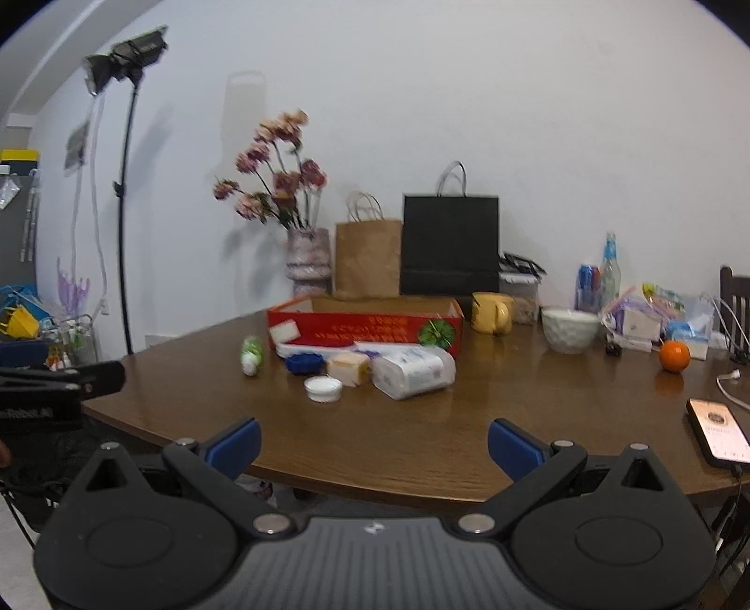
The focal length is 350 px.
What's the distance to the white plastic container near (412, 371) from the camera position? 39.8 cm
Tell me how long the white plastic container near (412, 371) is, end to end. 10.3 cm
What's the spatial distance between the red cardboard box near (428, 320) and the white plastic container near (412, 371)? 16.6 cm
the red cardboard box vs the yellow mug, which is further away The yellow mug
